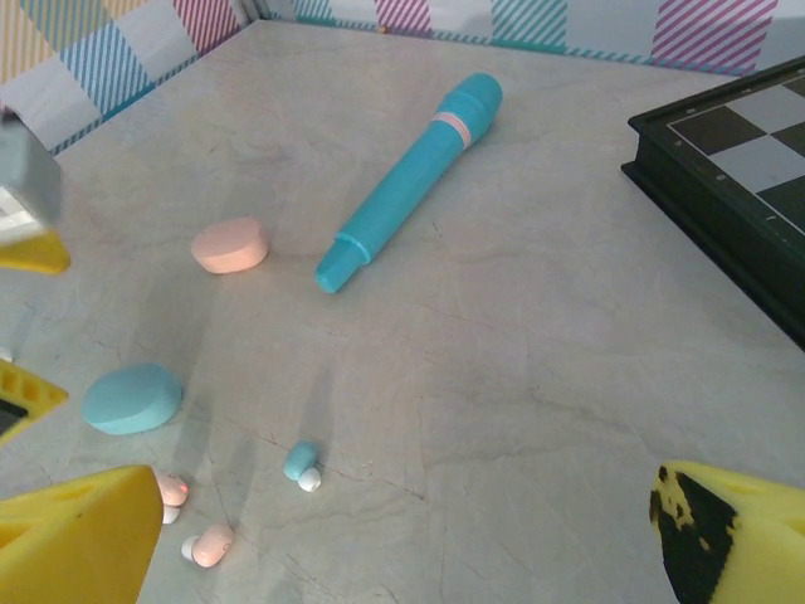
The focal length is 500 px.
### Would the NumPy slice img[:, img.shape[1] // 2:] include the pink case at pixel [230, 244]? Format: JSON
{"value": "no"}

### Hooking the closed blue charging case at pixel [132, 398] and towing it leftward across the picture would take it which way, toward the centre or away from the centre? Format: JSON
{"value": "away from the centre"}

